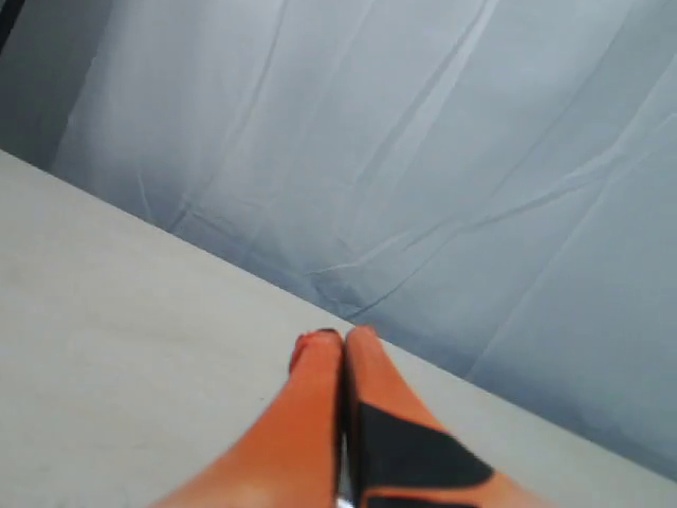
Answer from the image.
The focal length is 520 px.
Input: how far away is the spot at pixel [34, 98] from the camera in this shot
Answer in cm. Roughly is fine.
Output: 69 cm.
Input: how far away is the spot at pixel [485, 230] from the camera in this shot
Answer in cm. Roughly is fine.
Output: 74 cm.
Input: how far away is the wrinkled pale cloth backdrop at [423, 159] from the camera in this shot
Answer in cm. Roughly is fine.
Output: 70 cm.
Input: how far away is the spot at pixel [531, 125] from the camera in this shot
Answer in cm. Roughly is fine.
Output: 69 cm.
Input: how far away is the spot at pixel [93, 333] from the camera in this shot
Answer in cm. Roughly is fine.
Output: 44 cm.
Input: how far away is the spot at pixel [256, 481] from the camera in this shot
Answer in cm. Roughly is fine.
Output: 6 cm.
